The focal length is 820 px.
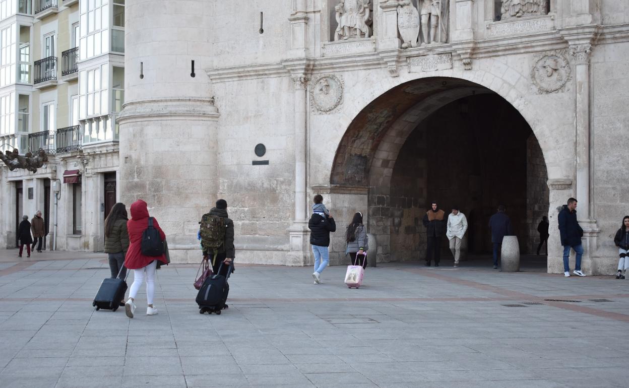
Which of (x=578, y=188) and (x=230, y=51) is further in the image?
(x=230, y=51)

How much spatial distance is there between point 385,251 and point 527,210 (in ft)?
27.2

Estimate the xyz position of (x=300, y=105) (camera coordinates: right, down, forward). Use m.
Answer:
(-0.35, -2.19, 20.22)

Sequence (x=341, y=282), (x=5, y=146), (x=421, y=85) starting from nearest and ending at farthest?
(x=341, y=282) → (x=421, y=85) → (x=5, y=146)

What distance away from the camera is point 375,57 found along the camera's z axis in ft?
63.0

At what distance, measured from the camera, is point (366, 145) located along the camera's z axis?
68.4 ft

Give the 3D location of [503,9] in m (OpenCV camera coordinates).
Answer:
(4.11, -4.00, 17.81)

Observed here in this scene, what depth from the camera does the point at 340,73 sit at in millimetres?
19875

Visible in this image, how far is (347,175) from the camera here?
67.5ft

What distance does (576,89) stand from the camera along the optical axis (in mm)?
16688

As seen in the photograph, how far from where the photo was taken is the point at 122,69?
28.4m

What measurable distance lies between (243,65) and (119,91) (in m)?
8.64

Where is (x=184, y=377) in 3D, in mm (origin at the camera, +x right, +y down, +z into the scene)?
(-1063, 1495, 6691)

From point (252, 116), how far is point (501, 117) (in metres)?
10.2

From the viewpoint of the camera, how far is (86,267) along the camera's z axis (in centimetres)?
1995

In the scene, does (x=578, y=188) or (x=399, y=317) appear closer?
(x=399, y=317)

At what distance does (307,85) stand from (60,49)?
16.1 metres

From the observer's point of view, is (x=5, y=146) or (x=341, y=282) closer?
(x=341, y=282)

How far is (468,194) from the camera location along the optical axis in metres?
26.8

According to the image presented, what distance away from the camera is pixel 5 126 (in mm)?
35938

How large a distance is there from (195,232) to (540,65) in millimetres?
9557

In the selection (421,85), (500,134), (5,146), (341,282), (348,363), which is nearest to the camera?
(348,363)

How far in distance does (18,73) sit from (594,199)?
26385 mm
